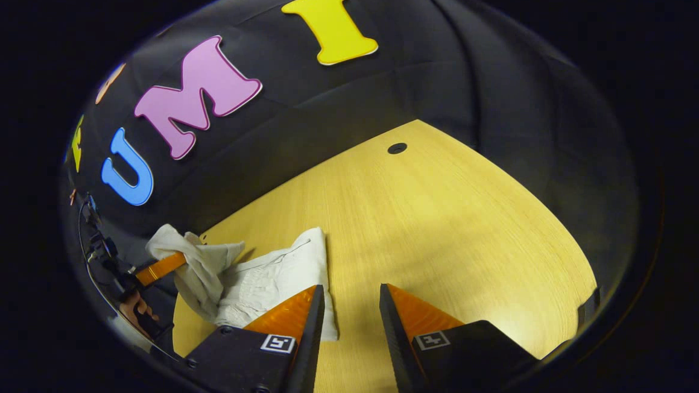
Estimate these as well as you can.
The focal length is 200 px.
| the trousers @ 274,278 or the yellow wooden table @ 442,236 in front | The yellow wooden table. |
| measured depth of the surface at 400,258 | 259 mm. |
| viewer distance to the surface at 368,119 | 583 mm. |
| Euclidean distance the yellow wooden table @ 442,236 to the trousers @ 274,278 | 298 mm. |
